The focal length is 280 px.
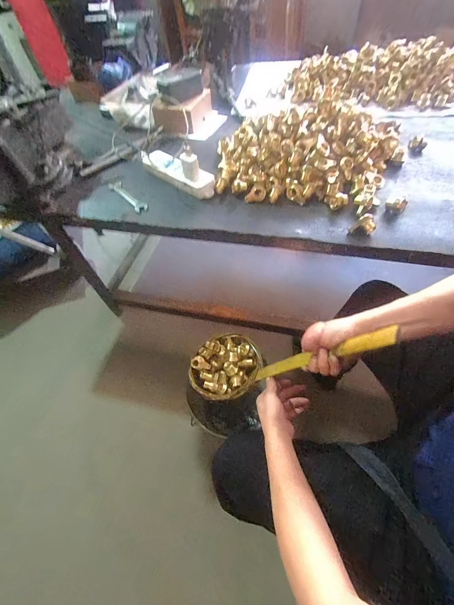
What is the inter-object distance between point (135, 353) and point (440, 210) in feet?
3.33

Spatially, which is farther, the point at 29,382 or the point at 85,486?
the point at 29,382

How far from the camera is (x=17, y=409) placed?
1.25 m

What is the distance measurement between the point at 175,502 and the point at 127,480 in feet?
0.76

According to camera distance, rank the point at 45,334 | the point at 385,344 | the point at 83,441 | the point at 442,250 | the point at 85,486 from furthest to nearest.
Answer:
1. the point at 45,334
2. the point at 83,441
3. the point at 85,486
4. the point at 442,250
5. the point at 385,344

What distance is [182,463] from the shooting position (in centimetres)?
132.2

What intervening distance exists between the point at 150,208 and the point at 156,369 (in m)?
0.68

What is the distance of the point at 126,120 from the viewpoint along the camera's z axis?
2.801 ft

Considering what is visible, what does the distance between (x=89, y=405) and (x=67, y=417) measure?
0.343 ft

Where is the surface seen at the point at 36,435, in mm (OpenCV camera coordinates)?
(-839, 591, 1216)

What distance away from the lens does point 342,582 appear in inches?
10.03

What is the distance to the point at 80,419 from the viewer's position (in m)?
1.33

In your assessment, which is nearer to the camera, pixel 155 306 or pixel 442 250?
pixel 442 250

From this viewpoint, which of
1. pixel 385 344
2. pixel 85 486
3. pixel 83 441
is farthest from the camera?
pixel 83 441

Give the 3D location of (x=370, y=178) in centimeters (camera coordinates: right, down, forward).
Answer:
(29.0, -24.8, 55.8)

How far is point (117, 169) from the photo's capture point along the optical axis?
72.4 centimetres

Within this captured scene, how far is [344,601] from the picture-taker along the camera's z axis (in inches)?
9.27

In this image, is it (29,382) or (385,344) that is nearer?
(385,344)

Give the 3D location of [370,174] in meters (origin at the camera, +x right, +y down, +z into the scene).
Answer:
(0.292, -0.257, 0.563)

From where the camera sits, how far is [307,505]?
338mm

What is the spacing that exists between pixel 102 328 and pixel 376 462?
54.56 inches

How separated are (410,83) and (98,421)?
1779mm

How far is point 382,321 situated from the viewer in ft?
1.24
